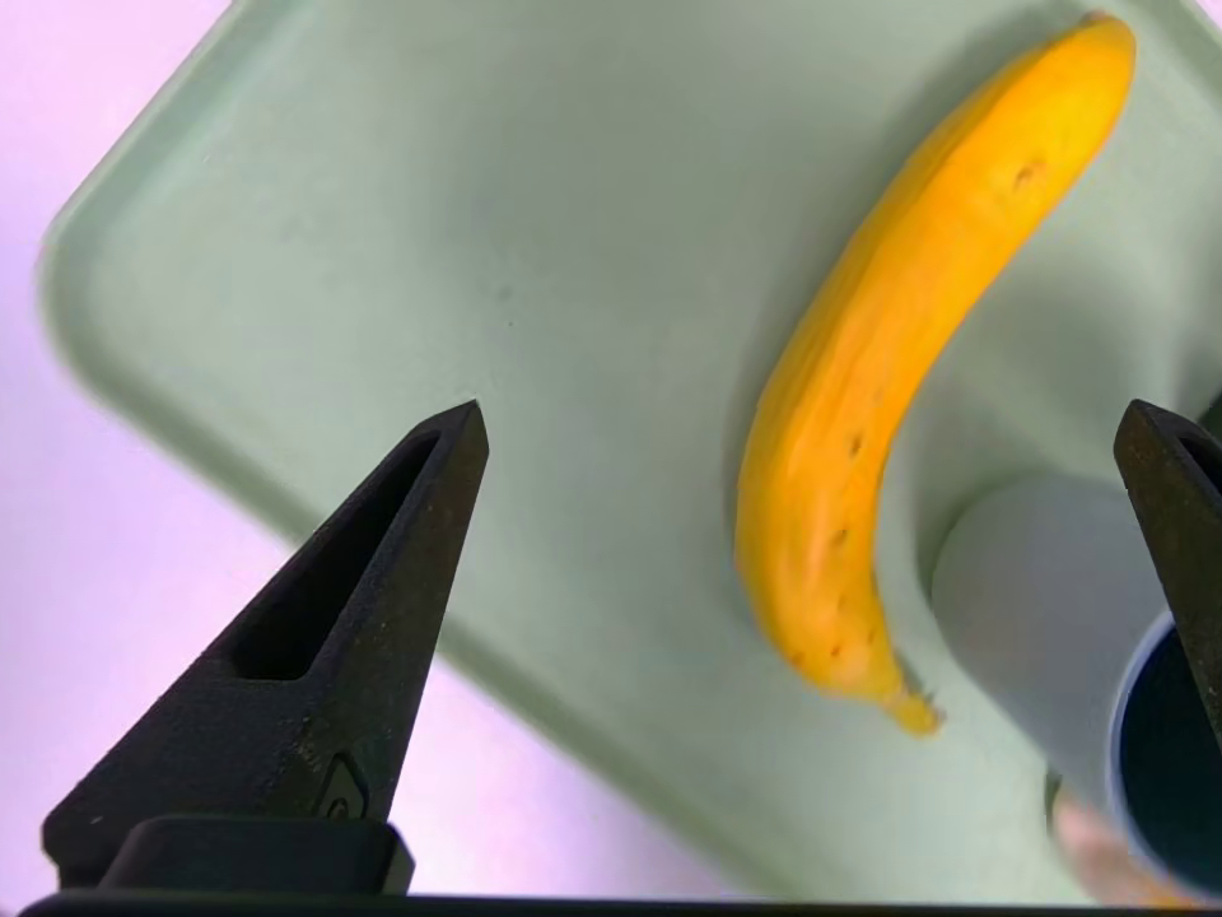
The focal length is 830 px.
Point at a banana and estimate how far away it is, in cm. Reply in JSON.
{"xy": [971, 195], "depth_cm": 19.3}
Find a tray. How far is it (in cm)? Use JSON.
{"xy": [508, 201], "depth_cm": 21.7}
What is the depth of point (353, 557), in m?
0.089
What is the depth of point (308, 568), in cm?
8.4
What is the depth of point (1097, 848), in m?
0.241
